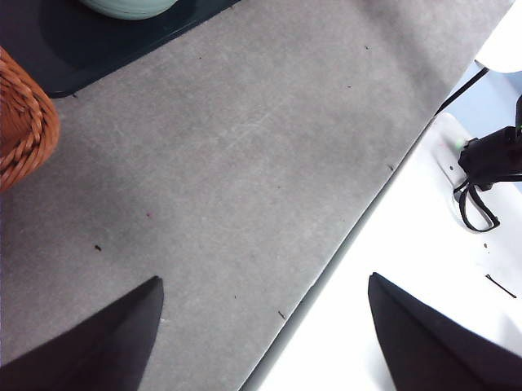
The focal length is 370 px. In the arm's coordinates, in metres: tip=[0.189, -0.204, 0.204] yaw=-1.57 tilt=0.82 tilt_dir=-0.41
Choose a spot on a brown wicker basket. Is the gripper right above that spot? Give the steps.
Brown wicker basket: at (29, 122)
Spot straight below the gripper: (173, 318)
Offset right in the image ≈ -0.105 m
Offset up in the image ≈ 0.105 m
Image right, in the arm's axes = (cos(yaw), sin(yaw)) = (cos(-1.57), sin(-1.57)) = (0.001, -1.000)
Image up, in the arm's axes = (-sin(yaw), cos(yaw)) = (1.000, 0.001)
Move = offset right · image right + offset up · image up = -0.105 · (0.001, -1.000) + 0.105 · (1.000, 0.001) = (0.105, 0.105) m
Target = tip + move = (0.189, -0.204) + (0.105, 0.105) = (0.294, -0.099) m
Distance to move = √(0.105² + 0.105²) = 0.148 m
Lined up (within 0.02 m)? 0.148 ≥ 0.02, so no
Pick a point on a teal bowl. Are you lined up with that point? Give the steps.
Teal bowl: at (134, 14)
Spot straight below the gripper: (173, 318)
Offset right in the image ≈ -0.059 m
Offset up in the image ≈ 0.236 m
Image right, in the arm's axes = (cos(yaw), sin(yaw)) = (cos(-1.57), sin(-1.57)) = (0.001, -1.000)
Image up, in the arm's axes = (-sin(yaw), cos(yaw)) = (1.000, 0.001)
Move = offset right · image right + offset up · image up = -0.059 · (0.001, -1.000) + 0.236 · (1.000, 0.001) = (0.236, 0.059) m
Target = tip + move = (0.189, -0.204) + (0.236, 0.059) = (0.425, -0.145) m
Distance to move = √(0.236² + 0.059²) = 0.243 m
Lined up (within 0.02 m)? 0.243 ≥ 0.02, so no
